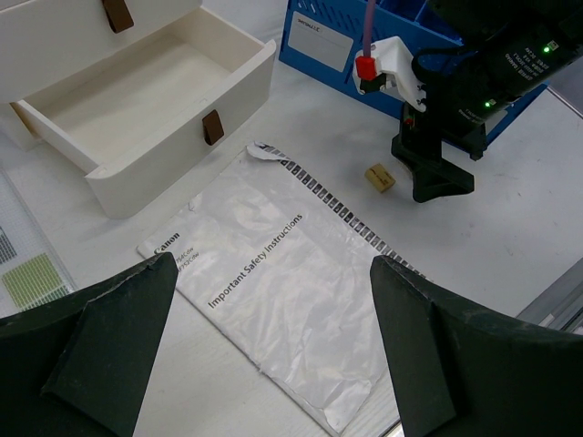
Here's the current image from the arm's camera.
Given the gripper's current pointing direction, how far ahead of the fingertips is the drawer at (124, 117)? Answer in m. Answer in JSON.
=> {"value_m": 0.285}
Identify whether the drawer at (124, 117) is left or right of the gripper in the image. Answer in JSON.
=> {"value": "left"}
